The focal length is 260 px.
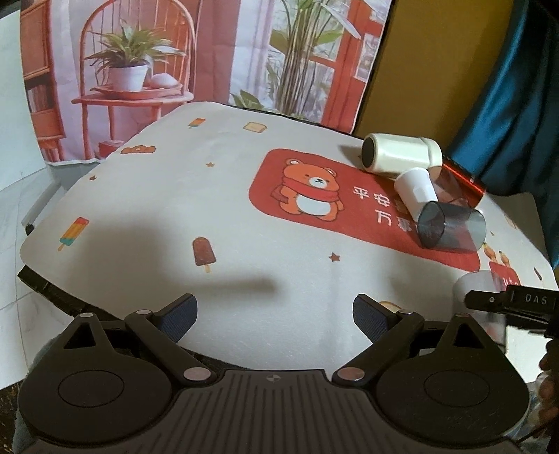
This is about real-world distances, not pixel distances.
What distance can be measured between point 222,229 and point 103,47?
73.9cm

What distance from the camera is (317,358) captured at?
199mm

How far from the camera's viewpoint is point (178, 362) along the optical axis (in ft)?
0.210

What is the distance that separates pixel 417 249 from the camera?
312 millimetres

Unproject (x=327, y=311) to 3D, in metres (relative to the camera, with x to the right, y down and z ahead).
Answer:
(0.050, 0.070, 0.232)

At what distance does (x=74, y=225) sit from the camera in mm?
242

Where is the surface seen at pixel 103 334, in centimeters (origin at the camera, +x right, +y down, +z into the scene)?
(-5.8, 3.3, 7.0)

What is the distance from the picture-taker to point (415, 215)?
1.098ft

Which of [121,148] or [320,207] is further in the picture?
[121,148]

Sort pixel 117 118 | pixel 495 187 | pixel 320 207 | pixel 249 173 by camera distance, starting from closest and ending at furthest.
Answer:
1. pixel 320 207
2. pixel 249 173
3. pixel 495 187
4. pixel 117 118

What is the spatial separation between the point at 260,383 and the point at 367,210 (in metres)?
0.326

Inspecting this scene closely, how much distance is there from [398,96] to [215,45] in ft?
1.650

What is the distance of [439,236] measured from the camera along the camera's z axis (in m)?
0.285

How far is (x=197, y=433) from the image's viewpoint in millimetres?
39

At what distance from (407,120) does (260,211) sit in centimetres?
52.7

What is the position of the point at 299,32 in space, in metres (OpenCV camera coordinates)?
(0.065, -0.517, 0.518)

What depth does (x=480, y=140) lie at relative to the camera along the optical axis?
433mm

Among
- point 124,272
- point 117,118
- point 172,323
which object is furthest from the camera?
point 117,118

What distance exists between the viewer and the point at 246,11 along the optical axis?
476mm

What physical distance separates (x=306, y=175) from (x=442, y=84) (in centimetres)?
45.2

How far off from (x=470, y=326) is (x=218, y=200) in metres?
0.286

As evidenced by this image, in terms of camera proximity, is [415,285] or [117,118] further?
[117,118]

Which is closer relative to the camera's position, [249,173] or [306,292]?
[306,292]
